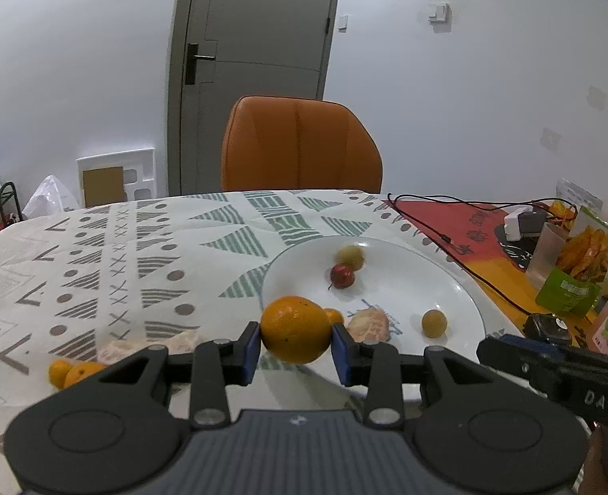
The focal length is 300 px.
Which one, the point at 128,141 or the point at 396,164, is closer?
the point at 396,164

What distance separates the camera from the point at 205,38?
1205 millimetres

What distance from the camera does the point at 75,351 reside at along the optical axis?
17.9 centimetres

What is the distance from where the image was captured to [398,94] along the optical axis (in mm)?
1098

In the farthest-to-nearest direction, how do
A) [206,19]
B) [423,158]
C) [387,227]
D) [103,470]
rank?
[206,19]
[423,158]
[387,227]
[103,470]

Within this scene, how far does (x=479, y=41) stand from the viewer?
675mm

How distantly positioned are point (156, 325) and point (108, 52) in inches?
62.14

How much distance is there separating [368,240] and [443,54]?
95.9 cm

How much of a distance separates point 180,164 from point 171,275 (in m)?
1.438

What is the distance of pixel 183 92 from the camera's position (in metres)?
1.320

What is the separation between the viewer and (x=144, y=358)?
3.23 inches

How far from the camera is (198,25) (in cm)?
114.7

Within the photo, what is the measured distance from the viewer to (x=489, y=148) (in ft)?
2.523

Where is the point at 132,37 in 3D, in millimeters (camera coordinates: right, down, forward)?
(-852, -1074, 1034)

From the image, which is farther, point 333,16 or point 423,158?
point 333,16

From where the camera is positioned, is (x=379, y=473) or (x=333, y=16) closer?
(x=379, y=473)

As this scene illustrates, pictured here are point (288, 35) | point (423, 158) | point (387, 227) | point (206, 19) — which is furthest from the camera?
point (288, 35)

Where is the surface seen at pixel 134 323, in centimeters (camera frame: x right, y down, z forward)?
(-14.6, 6.5, 22.1)

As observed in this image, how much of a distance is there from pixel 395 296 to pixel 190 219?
0.281 metres

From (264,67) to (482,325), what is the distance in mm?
1636

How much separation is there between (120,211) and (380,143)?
115.3 cm

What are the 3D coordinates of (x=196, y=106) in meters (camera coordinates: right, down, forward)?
(-0.567, -0.755, 1.391)

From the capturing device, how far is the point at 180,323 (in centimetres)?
23.6
